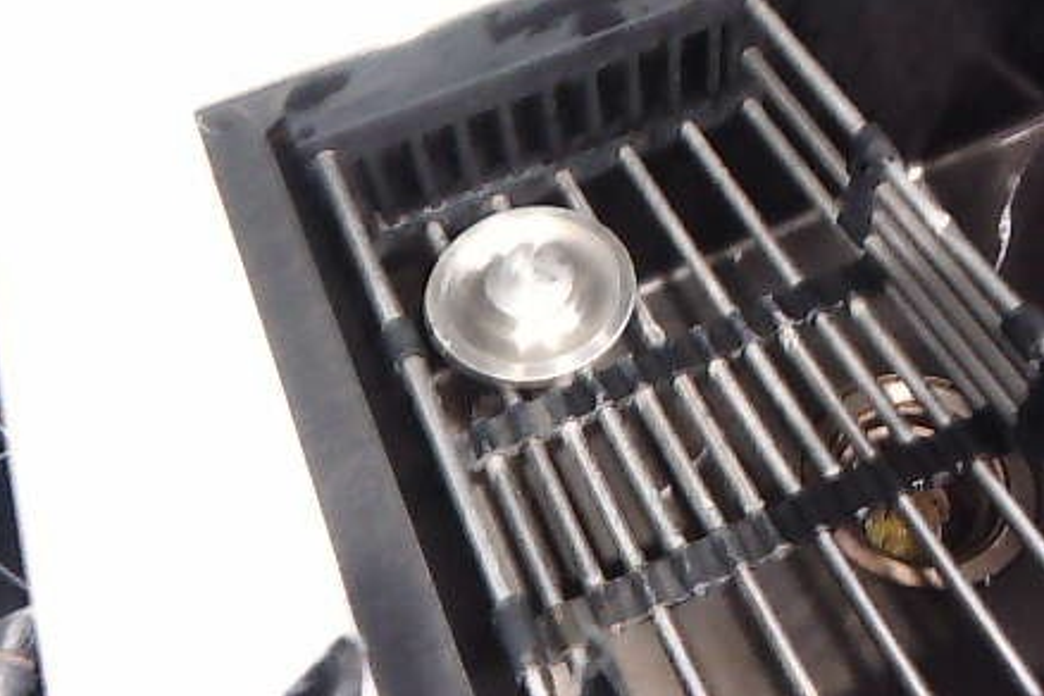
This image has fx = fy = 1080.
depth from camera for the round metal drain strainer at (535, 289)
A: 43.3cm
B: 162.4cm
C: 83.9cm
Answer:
A: 43.3cm
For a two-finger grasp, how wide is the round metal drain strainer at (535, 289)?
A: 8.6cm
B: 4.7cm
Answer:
A: 8.6cm
